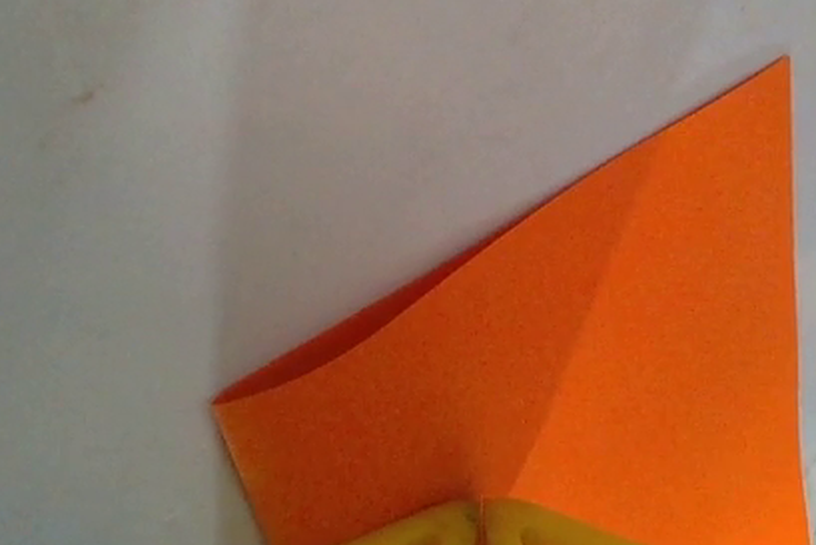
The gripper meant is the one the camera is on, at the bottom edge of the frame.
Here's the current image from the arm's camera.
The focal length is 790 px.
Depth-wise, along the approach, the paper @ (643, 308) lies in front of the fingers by 2.5 cm.
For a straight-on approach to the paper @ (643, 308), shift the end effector 2.3 cm to the right and 1.7 cm up.
